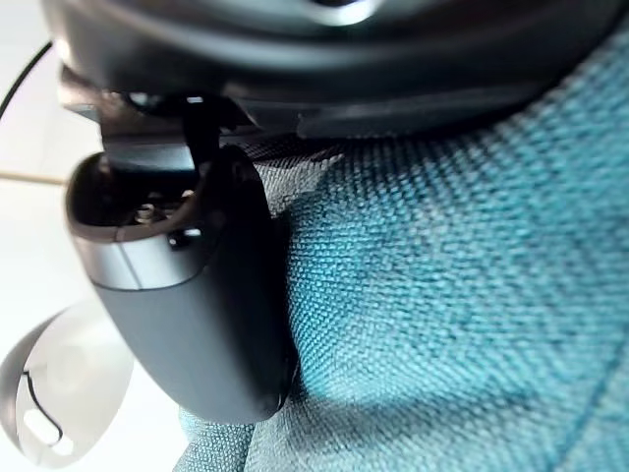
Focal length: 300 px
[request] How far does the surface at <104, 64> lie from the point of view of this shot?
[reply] 52 mm.
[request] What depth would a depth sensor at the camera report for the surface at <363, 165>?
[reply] 63 mm.
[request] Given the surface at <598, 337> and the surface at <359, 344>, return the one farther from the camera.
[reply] The surface at <359, 344>.
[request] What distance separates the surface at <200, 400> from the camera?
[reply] 74 mm.
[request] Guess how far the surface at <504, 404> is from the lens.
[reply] 48 mm.
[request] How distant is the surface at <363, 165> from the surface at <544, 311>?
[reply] 41 mm.
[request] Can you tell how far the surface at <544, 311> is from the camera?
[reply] 46 mm.
